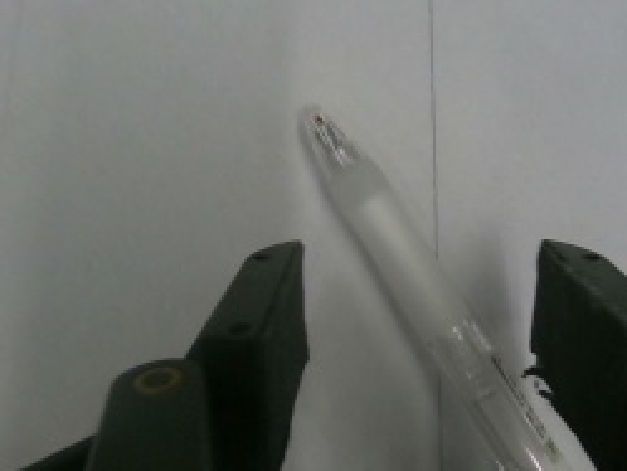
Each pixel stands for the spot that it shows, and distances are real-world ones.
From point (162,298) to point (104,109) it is 43 mm.
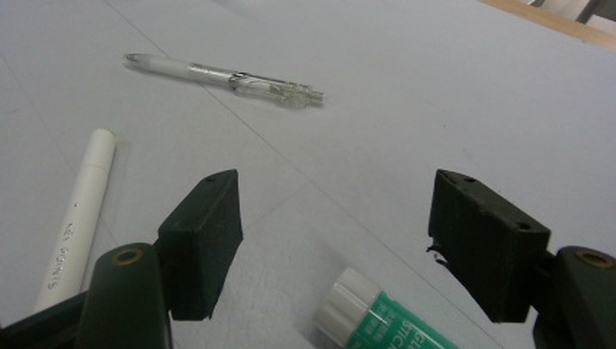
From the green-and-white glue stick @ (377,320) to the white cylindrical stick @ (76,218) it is 130 mm.
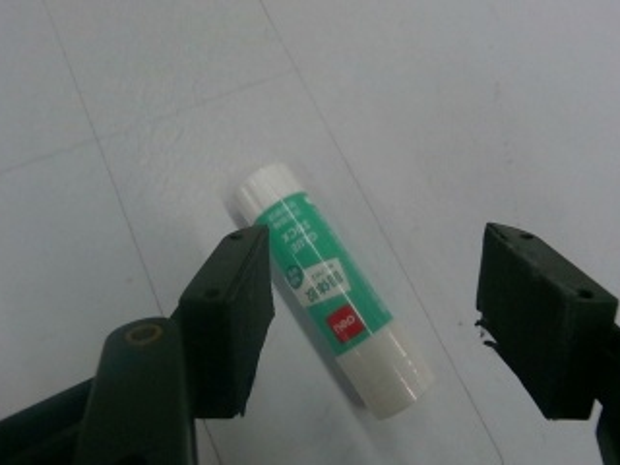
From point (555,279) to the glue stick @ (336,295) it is 83 mm.
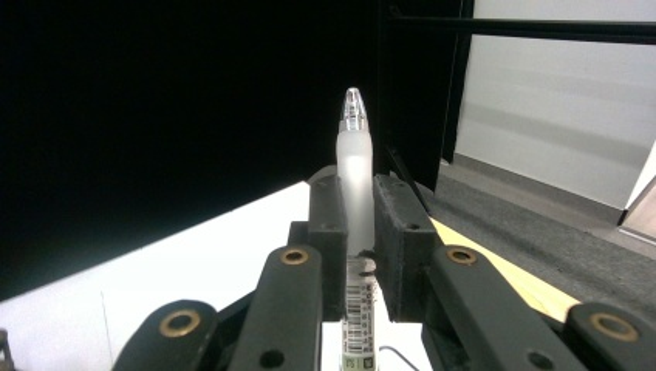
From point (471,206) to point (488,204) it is 77 mm.
